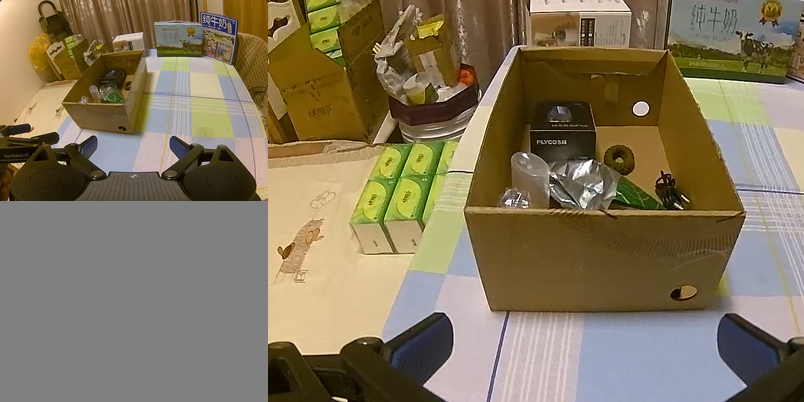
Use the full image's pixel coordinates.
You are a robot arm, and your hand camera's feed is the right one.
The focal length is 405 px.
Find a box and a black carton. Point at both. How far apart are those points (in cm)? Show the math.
Box: pixel (602, 254), depth ≈ 31.6 cm
Black carton: pixel (563, 136), depth ≈ 47.9 cm
Gap in the image plane ≈ 13.4 cm
Depth gap = 47.9 − 31.6 = 16.3 cm
Straight-line distance = √(gap in the image plane² + depth gap²) = √(13.4² + 16.3²) = 21.1 cm
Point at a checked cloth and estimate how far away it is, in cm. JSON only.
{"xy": [639, 362], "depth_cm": 34.1}
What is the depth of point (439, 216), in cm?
46.9
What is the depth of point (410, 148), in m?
0.881
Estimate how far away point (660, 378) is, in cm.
32.9
